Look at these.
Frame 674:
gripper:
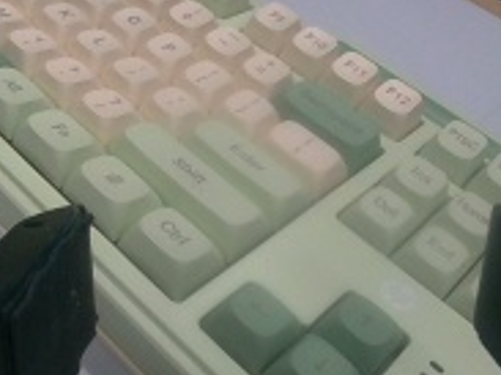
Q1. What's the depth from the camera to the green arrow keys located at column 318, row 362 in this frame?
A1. 13.0 cm

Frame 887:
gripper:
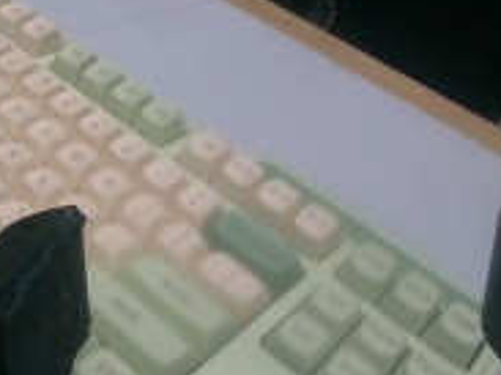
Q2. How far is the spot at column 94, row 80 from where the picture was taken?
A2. 26.8 cm

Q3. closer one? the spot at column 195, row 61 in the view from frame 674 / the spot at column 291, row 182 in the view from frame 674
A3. The spot at column 291, row 182 in the view from frame 674

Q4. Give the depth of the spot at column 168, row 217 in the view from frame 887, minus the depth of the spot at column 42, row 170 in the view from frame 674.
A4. 5.7 cm

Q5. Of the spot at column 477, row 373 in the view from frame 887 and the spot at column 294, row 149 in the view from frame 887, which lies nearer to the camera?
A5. The spot at column 477, row 373 in the view from frame 887

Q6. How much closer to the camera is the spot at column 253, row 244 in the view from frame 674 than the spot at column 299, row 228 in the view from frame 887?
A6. 6.7 cm

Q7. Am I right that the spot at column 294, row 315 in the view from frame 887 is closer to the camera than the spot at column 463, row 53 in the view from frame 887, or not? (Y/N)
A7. Y

